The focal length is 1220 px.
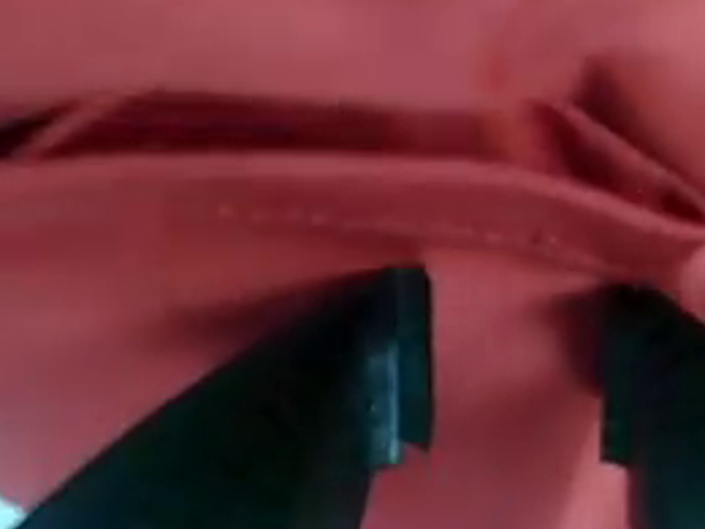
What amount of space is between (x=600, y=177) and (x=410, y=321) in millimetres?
25

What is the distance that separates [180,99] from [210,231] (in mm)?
15

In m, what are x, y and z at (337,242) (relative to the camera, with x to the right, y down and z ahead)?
(-0.002, -0.002, 0.133)

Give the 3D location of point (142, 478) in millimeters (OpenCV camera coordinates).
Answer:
(-17, 17, 103)

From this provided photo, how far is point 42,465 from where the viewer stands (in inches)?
5.64

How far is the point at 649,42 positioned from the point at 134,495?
0.207ft

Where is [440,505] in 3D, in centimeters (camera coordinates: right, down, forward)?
(1.0, 2.8, 14.4)

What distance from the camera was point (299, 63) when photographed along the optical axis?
0.122m

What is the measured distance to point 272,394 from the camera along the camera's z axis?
11.3cm

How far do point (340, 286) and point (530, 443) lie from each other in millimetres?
28

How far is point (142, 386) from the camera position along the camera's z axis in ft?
0.460

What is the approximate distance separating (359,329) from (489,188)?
2.0 cm

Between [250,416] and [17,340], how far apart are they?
0.040m

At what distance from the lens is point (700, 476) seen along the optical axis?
9.8cm

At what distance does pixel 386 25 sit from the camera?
0.120 metres

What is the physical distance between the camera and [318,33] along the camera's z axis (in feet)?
0.396

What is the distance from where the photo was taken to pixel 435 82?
123 mm

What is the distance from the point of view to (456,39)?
121mm
